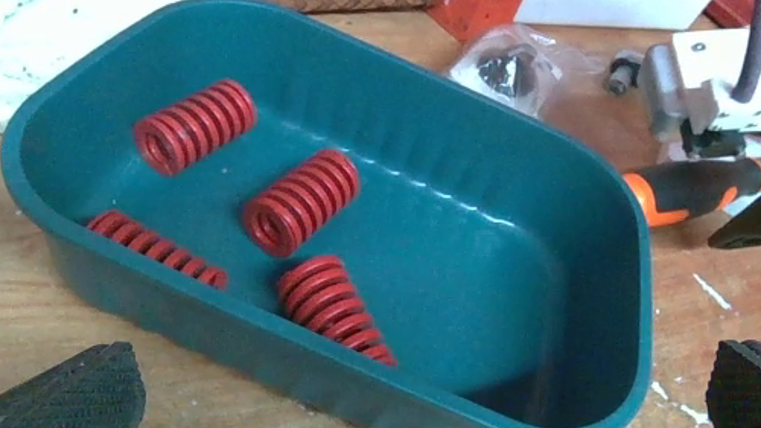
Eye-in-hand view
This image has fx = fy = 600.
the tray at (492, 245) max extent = 24.1 cm
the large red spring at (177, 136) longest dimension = 5.8 cm
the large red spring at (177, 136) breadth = 2.8 cm
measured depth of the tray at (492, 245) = 31.5 cm
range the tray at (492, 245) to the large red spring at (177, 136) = 16.5 cm
